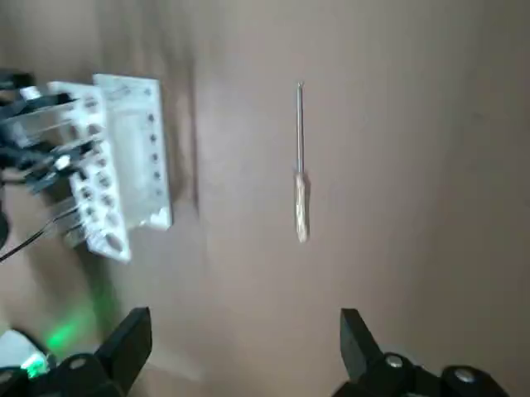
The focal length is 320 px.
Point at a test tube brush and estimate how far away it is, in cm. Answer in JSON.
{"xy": [300, 170], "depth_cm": 38.1}
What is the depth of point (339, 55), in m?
0.32
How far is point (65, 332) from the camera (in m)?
0.80
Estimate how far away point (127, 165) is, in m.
0.40
